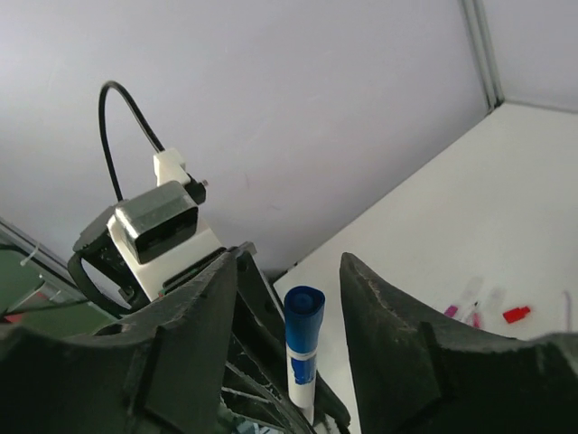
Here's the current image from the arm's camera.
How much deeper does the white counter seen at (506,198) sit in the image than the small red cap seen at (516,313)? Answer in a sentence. I'd say 0.155 m.
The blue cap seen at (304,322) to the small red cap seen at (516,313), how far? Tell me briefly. Roughly 0.473 m in a straight line.
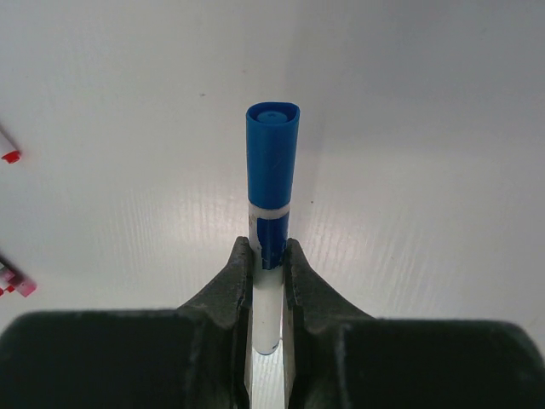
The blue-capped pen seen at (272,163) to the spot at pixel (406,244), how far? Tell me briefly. Roughly 0.125 m in a straight line.
